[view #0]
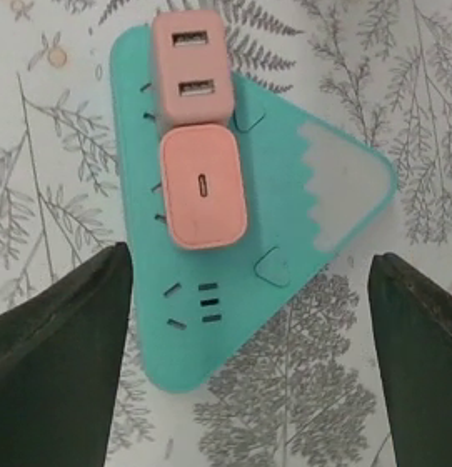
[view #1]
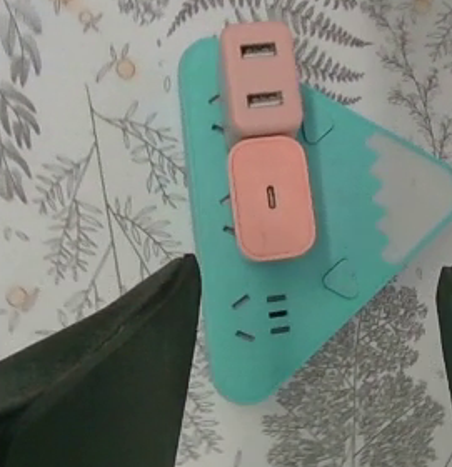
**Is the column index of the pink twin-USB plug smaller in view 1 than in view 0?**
No

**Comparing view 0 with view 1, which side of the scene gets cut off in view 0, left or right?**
Left

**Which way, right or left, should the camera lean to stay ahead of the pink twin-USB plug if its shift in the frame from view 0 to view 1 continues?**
Right

